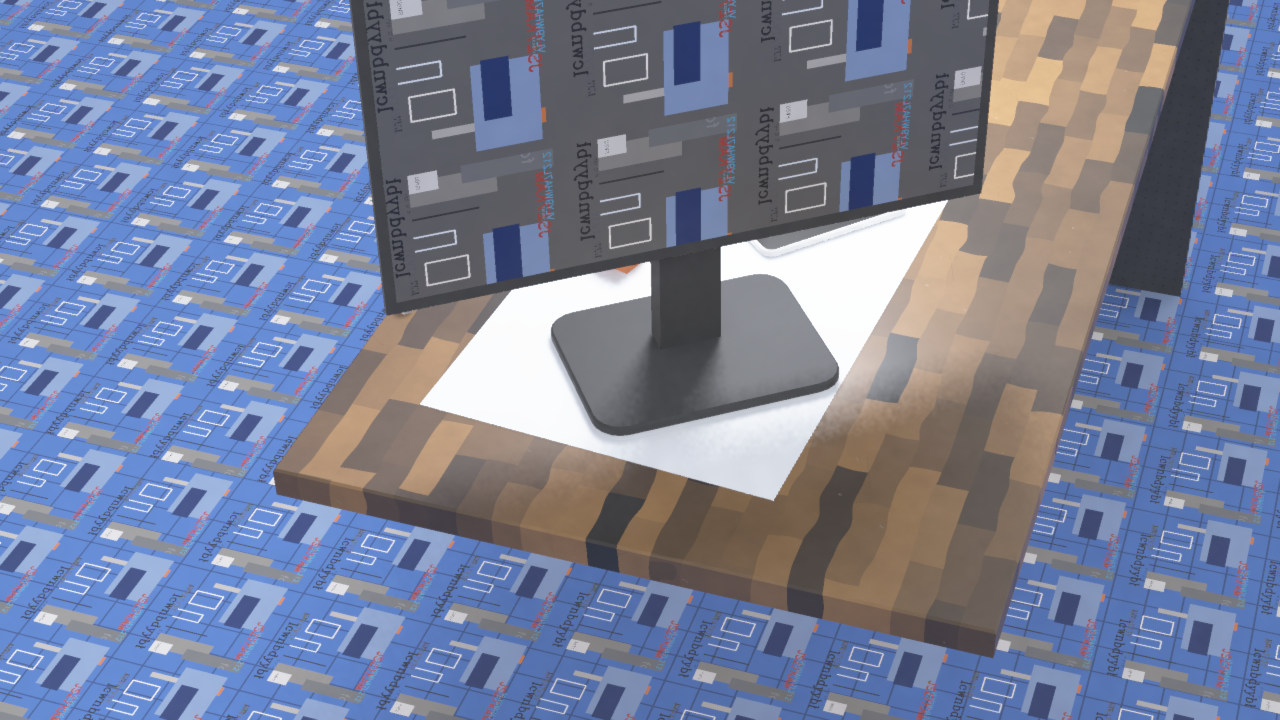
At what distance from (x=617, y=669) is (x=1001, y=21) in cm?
90.7

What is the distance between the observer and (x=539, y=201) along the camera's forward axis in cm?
174.6

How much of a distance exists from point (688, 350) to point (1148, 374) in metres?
1.389

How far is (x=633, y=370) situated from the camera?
1.868 meters

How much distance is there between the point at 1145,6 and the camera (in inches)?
93.10

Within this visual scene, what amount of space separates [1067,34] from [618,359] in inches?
28.77

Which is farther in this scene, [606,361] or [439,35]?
[606,361]

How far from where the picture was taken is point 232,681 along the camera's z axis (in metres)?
2.667

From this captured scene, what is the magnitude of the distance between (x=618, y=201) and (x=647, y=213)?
0.098ft

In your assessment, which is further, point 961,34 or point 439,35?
point 961,34

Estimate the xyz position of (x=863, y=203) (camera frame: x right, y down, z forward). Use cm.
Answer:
(18.9, -13.2, 185.2)

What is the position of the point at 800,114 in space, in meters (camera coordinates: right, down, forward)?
(0.130, -0.199, 1.776)

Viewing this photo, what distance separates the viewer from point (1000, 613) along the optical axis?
5.400 ft

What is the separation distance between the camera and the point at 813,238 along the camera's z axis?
2021mm

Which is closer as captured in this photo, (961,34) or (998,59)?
(961,34)

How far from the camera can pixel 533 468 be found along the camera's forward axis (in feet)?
5.861

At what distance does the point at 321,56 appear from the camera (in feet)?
12.622
